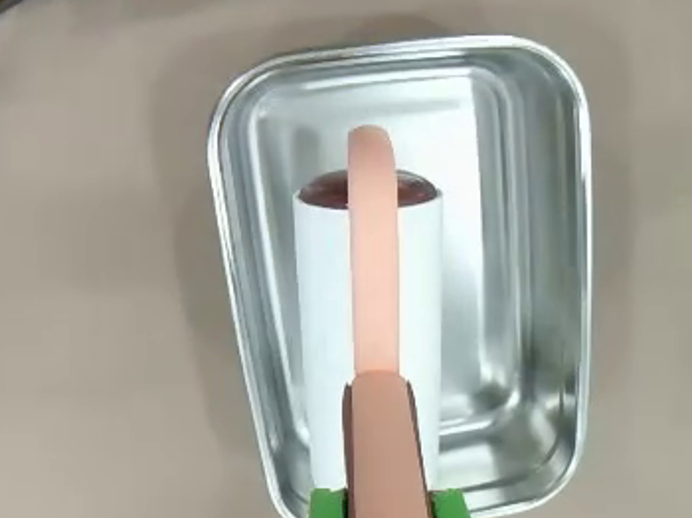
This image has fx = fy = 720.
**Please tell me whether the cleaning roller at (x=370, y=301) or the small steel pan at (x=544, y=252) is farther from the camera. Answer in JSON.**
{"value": "small steel pan"}

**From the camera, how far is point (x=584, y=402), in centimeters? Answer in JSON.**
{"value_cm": 26.3}

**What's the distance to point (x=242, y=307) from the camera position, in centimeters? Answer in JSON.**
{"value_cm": 24.1}

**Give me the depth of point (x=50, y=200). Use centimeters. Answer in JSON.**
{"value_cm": 28.1}

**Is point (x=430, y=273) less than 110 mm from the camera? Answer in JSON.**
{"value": false}

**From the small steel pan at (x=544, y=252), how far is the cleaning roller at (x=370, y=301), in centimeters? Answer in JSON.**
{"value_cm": 13.5}

